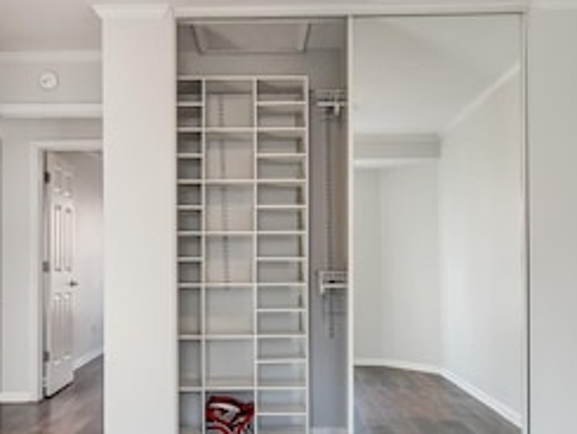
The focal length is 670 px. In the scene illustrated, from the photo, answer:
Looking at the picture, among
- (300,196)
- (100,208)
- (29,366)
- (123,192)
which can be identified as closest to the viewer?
(123,192)

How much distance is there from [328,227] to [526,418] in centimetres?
160

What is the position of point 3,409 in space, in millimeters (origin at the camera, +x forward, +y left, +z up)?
(4999, 2242, -1509)

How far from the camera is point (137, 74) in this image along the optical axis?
367 cm

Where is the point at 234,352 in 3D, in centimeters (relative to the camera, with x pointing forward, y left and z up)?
(421, 36, -88)

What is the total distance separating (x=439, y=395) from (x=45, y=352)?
3.38 meters

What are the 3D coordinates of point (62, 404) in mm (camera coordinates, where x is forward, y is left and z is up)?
(5225, 1850, -1531)

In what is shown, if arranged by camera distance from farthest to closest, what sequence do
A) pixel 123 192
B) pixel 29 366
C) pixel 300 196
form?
1. pixel 29 366
2. pixel 300 196
3. pixel 123 192

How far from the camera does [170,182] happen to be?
3.63 m

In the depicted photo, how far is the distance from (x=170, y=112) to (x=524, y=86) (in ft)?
6.31

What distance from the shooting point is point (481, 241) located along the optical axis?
12.3ft

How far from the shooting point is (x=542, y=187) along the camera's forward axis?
3701mm

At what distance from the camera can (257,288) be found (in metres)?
4.19

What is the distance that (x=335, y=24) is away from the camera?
399 cm

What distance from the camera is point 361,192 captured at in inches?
149

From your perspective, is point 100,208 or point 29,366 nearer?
point 29,366

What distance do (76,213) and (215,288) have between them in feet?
9.60

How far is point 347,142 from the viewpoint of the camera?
3.95 meters

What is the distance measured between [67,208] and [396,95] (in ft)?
12.0

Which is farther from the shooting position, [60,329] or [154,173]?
[60,329]

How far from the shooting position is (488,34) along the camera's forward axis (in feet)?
12.6

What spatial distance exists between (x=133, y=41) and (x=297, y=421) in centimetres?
247

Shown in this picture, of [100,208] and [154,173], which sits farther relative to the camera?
[100,208]
